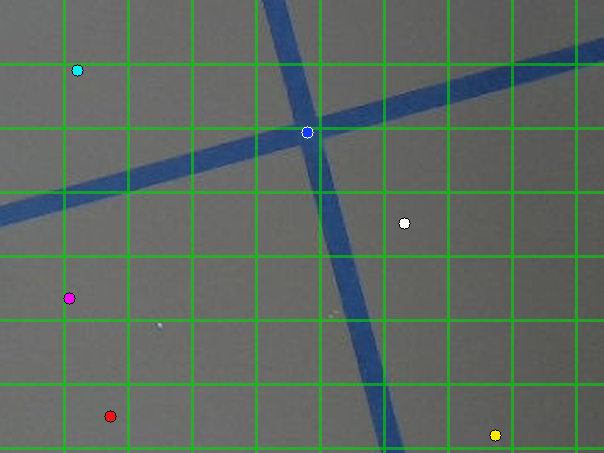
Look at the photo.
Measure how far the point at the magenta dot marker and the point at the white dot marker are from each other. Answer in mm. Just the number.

157

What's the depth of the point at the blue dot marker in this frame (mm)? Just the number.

355

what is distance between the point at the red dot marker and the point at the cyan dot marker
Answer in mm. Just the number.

160

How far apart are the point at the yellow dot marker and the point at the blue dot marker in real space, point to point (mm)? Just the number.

154

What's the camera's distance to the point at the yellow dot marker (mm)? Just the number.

355

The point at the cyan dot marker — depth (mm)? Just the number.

359

